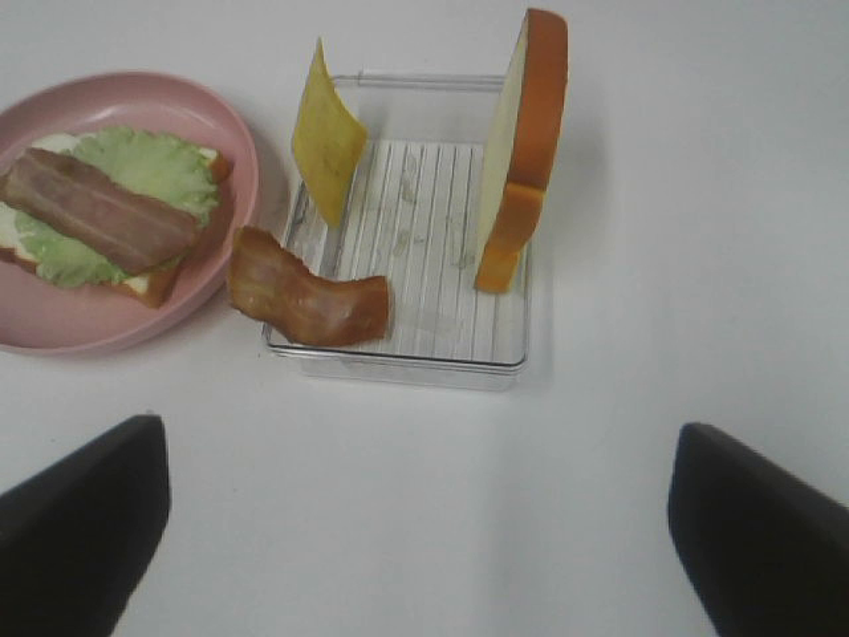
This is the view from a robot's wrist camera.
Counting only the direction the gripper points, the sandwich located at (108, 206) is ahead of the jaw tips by 0.289 meters.
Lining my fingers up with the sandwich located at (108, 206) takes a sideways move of 0.181 meters to the left.
